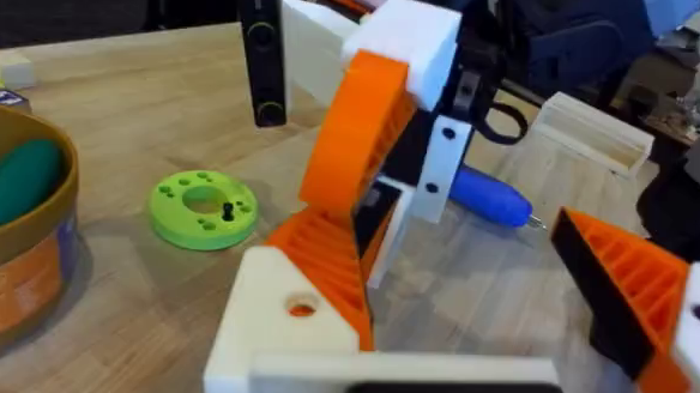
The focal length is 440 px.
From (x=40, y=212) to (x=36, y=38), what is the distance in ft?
8.828

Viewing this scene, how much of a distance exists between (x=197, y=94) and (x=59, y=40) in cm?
234.8

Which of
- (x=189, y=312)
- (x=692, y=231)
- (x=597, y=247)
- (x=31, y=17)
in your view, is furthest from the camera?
(x=31, y=17)

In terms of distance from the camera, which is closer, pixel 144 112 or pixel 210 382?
pixel 210 382

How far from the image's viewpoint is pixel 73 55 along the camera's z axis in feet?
1.815

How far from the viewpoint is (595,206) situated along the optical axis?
605 mm

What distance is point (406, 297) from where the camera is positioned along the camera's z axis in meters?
0.375

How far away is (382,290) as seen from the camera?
37.4cm

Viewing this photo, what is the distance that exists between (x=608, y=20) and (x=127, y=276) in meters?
0.365

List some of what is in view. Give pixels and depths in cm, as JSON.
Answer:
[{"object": "lime-green disc", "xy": [204, 209], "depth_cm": 38.7}, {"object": "white holder", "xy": [281, 339], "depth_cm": 9.3}, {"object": "bucket", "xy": [19, 245], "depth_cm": 21.9}]

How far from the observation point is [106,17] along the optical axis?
108.45 inches

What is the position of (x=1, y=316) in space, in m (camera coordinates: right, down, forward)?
(-0.188, 0.065, 0.237)

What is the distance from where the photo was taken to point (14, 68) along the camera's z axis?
0.453m

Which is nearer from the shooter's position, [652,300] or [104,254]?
[652,300]

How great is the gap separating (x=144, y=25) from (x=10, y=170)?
288.0 centimetres

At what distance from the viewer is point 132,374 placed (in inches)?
10.50

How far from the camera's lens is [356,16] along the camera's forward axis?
2.744 feet

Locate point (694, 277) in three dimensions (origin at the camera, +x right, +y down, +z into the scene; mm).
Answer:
(94, 22, 117)
